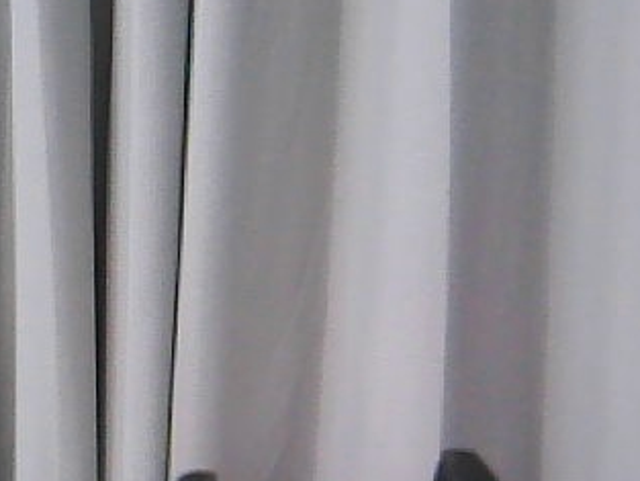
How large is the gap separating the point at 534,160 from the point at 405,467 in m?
0.26

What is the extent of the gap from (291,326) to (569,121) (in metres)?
0.27

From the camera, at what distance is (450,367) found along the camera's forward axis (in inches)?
30.07

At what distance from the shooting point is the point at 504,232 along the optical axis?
0.77 meters

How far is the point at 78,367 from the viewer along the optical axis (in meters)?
0.81

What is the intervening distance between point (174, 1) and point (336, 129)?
15.9cm

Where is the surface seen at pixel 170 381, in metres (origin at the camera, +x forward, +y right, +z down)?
(0.808, -0.120, 0.114)

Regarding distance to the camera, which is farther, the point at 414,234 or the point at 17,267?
the point at 17,267

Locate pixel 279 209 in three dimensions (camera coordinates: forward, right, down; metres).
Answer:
(0.806, -0.033, -0.025)

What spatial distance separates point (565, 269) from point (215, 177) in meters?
0.28

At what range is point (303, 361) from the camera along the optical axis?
82.7 centimetres

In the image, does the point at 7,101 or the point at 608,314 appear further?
the point at 7,101

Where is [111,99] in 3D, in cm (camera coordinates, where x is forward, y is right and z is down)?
(80.2, -16.5, -11.2)

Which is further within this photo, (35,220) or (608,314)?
(35,220)

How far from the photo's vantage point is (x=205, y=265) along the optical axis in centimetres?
77.9

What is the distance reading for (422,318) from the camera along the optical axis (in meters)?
0.77

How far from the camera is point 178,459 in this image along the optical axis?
2.632 feet

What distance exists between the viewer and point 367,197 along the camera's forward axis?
31.17 inches

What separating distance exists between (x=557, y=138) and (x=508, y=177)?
46 millimetres

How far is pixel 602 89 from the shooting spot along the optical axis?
74.6 centimetres

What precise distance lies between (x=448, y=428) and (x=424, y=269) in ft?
0.41
